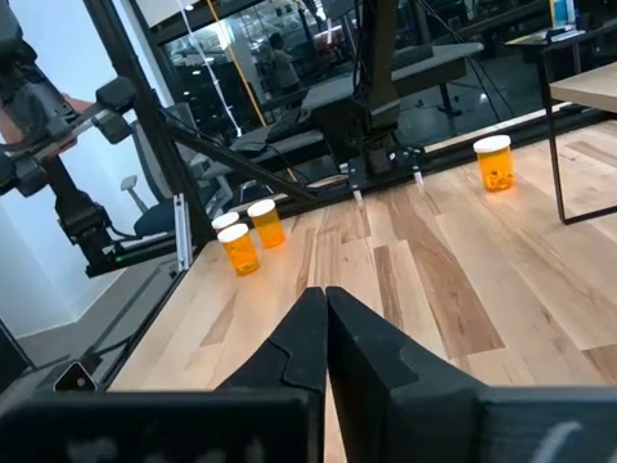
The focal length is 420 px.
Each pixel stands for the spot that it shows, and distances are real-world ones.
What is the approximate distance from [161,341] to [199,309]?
0.220ft

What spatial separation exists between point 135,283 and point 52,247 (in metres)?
0.674

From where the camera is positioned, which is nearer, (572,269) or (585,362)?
(585,362)

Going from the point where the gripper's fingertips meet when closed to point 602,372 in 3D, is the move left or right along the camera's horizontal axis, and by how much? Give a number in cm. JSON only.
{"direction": "right", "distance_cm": 18.5}

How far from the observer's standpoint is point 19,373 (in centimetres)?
232.2

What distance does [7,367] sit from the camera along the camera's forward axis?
7.431ft

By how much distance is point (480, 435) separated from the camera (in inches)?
1.46

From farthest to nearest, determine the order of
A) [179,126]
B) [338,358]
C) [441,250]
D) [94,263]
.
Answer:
[94,263] → [179,126] → [441,250] → [338,358]

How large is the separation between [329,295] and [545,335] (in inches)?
11.46

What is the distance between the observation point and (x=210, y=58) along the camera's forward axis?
3320 mm

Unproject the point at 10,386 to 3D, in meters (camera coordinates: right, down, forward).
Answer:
(-1.656, 0.861, 2.238)

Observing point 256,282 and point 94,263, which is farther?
point 94,263

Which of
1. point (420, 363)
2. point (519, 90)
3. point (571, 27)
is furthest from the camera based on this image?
point (519, 90)

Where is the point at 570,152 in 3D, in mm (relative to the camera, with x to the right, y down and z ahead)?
(373, -113, 611)

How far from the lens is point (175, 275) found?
697mm

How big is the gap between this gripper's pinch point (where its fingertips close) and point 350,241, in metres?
0.483

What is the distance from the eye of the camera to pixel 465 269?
43.5 centimetres

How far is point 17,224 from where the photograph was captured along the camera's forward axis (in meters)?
2.393

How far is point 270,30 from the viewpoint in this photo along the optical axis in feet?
10.856

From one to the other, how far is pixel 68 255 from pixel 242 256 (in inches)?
98.70

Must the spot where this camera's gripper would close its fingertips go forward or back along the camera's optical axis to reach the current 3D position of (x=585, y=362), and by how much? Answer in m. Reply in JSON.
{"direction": "forward", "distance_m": 0.180}

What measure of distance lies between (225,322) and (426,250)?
253 millimetres

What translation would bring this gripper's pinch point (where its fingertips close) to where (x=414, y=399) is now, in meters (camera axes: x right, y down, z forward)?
(0.008, 0.003, -0.055)

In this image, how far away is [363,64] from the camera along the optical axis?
648 mm

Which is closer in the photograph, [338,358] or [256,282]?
[338,358]

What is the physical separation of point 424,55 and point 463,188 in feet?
1.941

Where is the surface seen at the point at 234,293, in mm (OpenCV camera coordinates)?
(-100, 84, 560)
